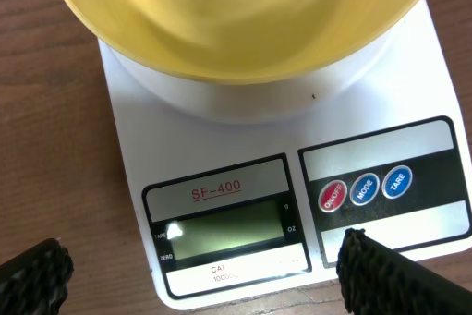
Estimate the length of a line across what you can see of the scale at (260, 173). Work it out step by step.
Physical span ≈ 15.1 cm
Edges: (128, 179), (459, 109)
Span in pixels = √((459 - 128)² + (179 - 109)²) = 338 px
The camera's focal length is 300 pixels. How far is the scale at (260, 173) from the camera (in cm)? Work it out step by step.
Distance from the camera = focal length × physical span / span in pixels = 300 × 15.1 / 338 = 13.4 cm
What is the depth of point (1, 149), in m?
0.17
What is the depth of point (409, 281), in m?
0.07
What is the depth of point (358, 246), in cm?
8.5
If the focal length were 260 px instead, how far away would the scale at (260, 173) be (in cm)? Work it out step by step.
Distance from the camera = focal length × physical span / span in pixels = 260 × 15.1 / 338 = 11.6 cm
